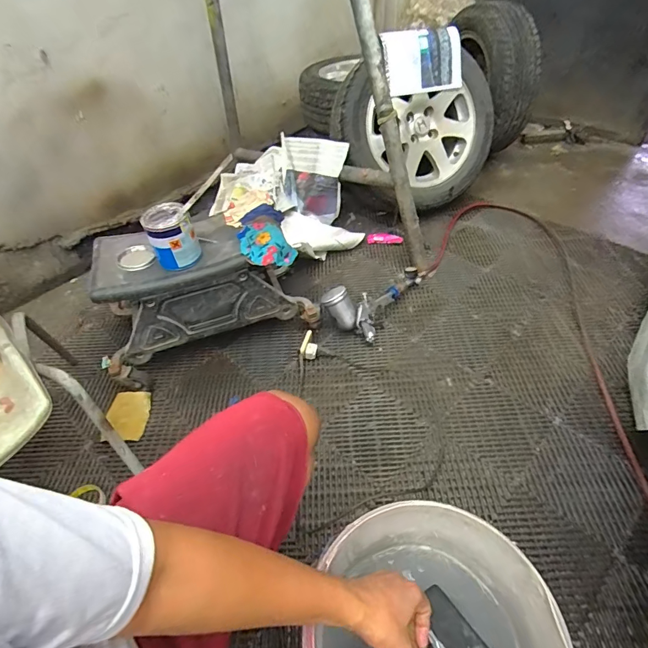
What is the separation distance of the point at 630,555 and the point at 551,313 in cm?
64.3

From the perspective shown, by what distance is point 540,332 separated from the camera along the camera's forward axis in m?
1.157

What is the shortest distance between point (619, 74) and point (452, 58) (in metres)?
0.966

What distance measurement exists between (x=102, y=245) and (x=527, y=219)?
1.395 m

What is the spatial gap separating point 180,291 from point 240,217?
0.858ft

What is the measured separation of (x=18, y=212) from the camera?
1.366 meters

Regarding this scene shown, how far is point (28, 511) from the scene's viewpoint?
26.8 centimetres

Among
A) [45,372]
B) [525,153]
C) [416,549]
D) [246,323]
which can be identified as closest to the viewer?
[416,549]

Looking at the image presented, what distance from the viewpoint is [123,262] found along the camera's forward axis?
1008 mm

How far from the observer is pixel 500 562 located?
54.8 cm

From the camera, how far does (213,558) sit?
1.196 ft

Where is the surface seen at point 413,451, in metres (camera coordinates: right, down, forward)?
(0.208, 0.295, 0.951)

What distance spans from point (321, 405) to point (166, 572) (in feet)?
2.381

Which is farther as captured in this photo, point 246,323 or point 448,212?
point 448,212

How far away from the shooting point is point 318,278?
1398 millimetres

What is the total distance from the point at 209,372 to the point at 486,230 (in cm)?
107.9

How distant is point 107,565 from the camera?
296mm

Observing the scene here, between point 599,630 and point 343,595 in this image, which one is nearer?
point 343,595

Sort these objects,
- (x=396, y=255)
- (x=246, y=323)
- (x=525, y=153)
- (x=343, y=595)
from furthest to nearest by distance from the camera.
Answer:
(x=525, y=153), (x=396, y=255), (x=246, y=323), (x=343, y=595)

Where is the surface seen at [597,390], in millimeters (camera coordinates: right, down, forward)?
(675, 164, 1015)

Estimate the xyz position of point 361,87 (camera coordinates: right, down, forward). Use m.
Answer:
(0.116, -0.740, 1.288)

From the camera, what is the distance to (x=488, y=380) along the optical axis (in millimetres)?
1063
